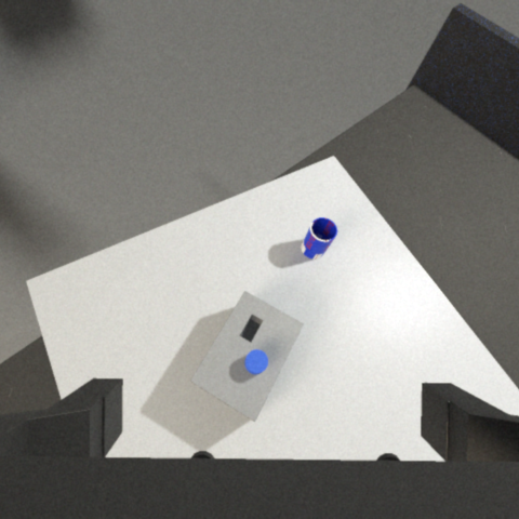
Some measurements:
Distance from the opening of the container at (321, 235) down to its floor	5 cm
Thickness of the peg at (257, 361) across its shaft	2 cm
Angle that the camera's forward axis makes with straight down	25 deg
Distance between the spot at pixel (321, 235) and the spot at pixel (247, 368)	19 cm
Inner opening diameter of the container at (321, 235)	3 cm
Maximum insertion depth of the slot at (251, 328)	2 cm
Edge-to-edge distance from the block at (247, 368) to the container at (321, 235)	9 cm
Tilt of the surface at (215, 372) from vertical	90 deg
